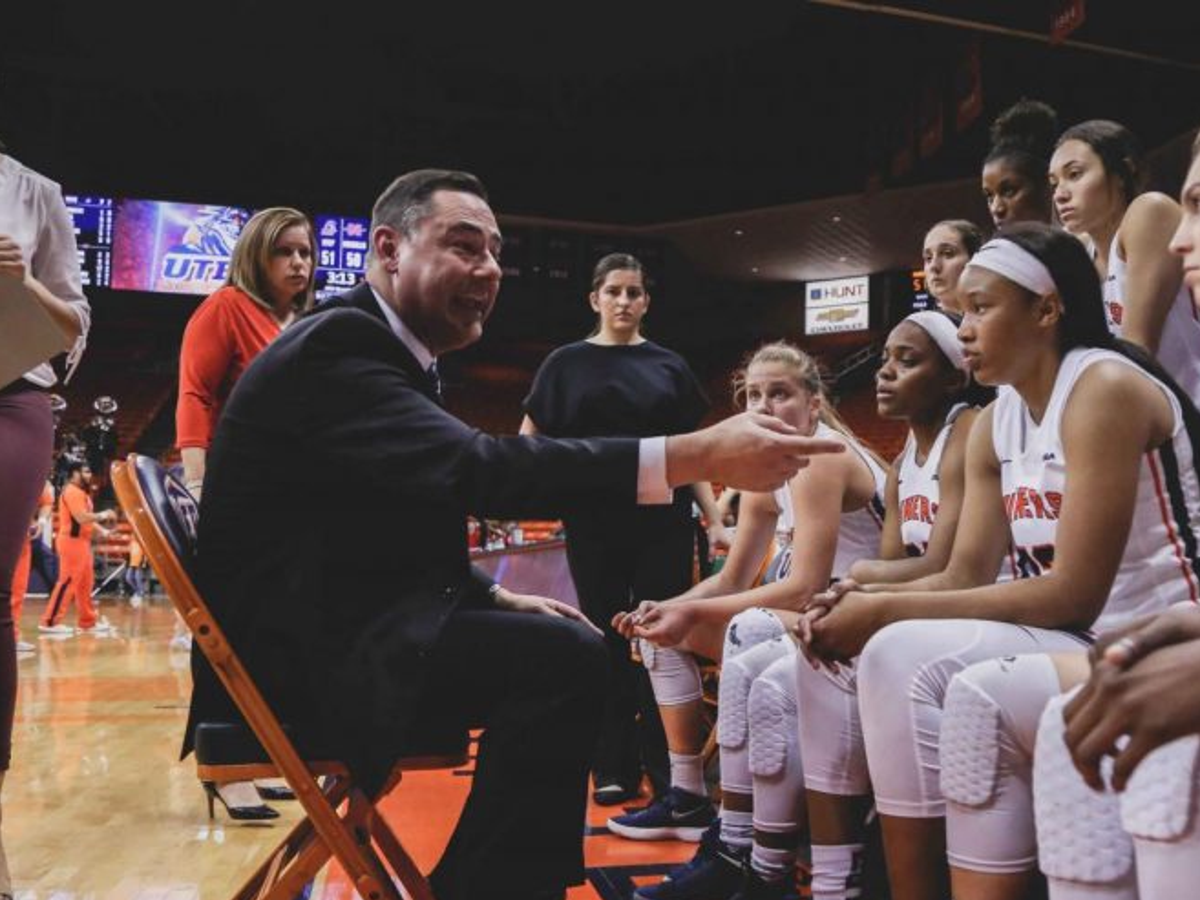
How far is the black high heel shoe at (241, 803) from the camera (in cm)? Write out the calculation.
Edge pixels: (205, 793), (288, 793)
Physical span across the view ~ 24.7 cm
Span in the image = 288 - 205 = 83 px
Focal length ~ 1200 px
Depth = focal length * physical span / span in the image = 1200 * 24.7 / 83 = 357.1 cm
